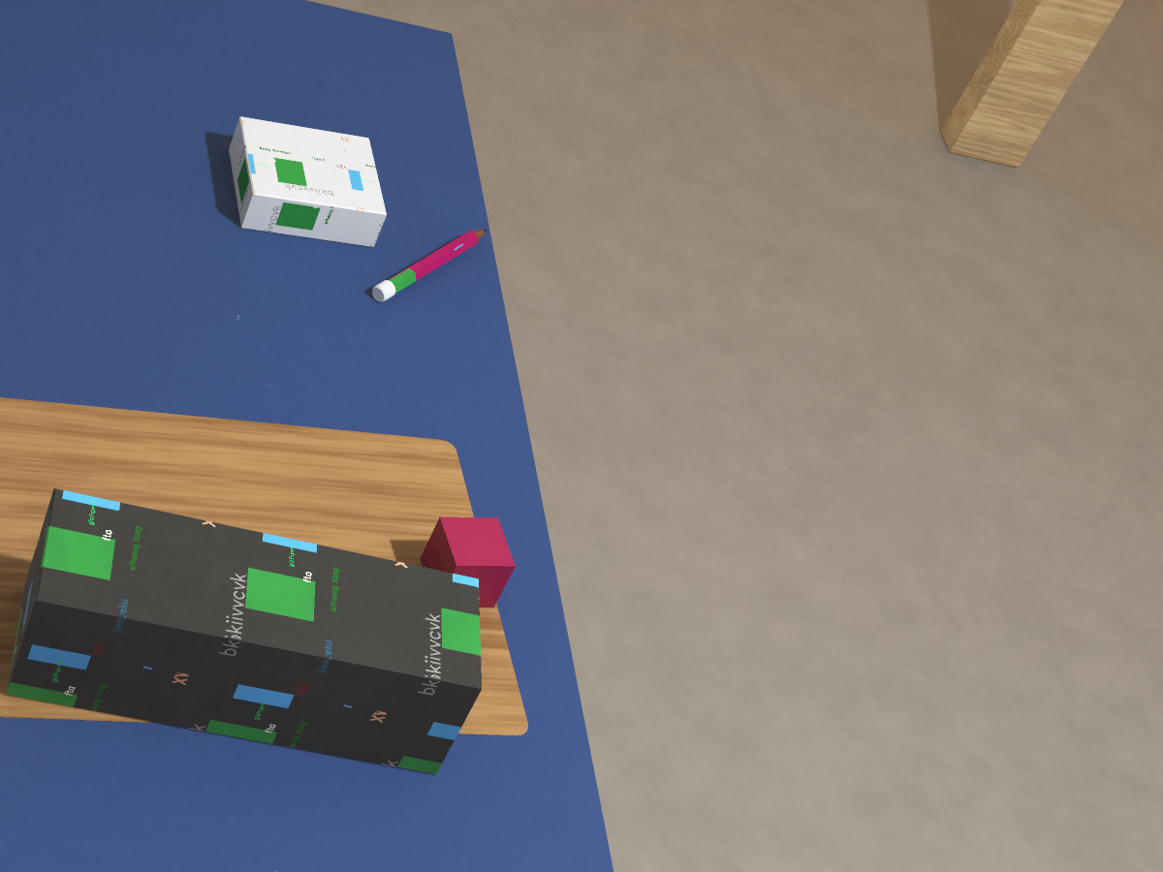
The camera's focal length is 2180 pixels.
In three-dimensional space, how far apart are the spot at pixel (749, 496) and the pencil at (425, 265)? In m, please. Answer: Roughly 1.15m.
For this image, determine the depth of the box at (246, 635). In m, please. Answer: Roughly 0.98m.
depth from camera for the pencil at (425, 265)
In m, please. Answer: Roughly 1.31m.
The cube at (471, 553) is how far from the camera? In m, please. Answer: Roughly 1.12m.
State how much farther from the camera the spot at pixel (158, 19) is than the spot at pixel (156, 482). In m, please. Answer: Roughly 0.29m.
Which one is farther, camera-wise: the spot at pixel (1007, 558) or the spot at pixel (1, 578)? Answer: The spot at pixel (1007, 558).
